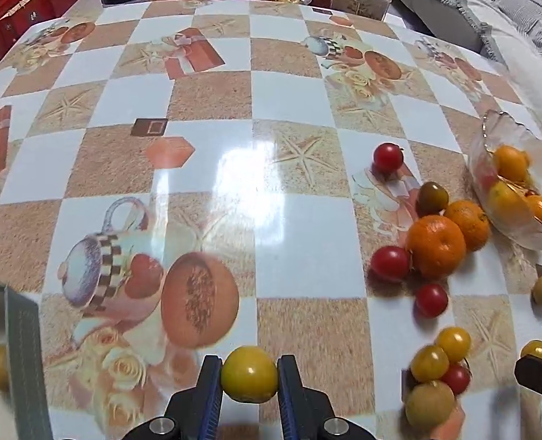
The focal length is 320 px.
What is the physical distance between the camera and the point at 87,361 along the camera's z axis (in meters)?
0.136

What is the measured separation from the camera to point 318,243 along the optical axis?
0.615ft

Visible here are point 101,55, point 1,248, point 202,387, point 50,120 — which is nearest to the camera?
point 202,387

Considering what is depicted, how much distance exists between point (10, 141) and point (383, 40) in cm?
41.2

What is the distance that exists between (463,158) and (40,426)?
36.5 cm

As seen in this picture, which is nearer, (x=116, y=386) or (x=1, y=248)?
(x=116, y=386)

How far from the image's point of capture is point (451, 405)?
128 millimetres

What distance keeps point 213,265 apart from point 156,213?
0.161ft

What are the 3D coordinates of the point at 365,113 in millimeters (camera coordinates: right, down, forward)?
(80, -93, 257)

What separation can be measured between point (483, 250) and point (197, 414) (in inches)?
8.99

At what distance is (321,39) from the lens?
0.313 metres

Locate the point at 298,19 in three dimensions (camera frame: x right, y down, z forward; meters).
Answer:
(0.037, -0.247, 0.335)

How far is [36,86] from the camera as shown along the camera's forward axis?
23.9 cm

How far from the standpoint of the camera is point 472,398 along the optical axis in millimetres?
151

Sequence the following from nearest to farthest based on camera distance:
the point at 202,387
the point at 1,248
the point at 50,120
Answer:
the point at 202,387, the point at 1,248, the point at 50,120

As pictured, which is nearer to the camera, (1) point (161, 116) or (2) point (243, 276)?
(2) point (243, 276)

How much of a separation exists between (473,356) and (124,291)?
8.60 inches

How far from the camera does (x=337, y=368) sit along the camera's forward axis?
0.153 metres

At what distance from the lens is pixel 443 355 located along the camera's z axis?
14.5 centimetres

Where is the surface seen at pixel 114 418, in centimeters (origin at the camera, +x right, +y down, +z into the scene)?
(-7.9, 9.7, 12.4)

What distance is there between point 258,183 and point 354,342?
0.111 meters

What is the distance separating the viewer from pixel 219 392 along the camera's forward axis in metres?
0.096
